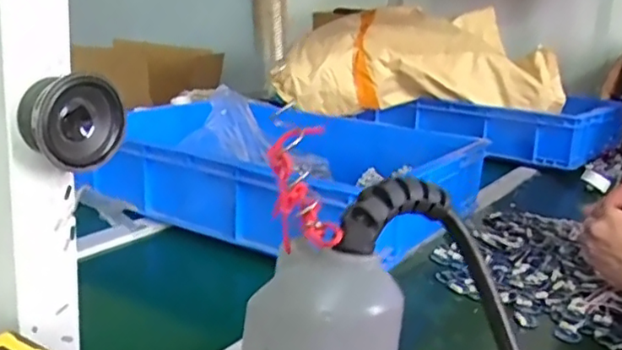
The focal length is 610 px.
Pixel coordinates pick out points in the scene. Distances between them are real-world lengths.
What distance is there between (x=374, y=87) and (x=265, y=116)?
0.338 m

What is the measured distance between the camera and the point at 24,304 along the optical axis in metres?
0.362

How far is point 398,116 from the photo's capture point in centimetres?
153.3

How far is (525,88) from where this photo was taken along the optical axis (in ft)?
4.793

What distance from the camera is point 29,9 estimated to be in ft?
1.069

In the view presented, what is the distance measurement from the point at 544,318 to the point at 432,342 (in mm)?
175

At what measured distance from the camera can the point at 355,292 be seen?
14.3 cm

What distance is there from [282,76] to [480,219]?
63.1 centimetres

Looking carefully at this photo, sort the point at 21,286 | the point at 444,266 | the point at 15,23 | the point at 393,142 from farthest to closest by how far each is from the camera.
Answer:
the point at 393,142 → the point at 444,266 → the point at 21,286 → the point at 15,23

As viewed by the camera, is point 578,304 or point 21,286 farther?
point 578,304

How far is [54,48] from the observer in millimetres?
344

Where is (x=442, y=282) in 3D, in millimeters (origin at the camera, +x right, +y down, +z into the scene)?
(168, 137, 777)

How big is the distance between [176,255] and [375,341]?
2.274 ft

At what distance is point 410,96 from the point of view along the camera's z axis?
4.864ft

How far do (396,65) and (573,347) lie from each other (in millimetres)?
883

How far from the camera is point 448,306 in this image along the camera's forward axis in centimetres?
71.4

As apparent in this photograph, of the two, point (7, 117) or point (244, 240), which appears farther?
point (244, 240)

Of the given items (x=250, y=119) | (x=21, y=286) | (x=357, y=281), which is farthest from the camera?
(x=250, y=119)

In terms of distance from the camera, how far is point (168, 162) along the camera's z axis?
0.859m

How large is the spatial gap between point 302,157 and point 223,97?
199mm

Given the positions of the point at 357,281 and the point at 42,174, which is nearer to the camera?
the point at 357,281

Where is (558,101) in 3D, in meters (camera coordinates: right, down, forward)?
(0.601, -0.179, 1.468)

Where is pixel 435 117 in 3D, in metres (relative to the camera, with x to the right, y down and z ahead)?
(0.307, -0.143, 1.501)
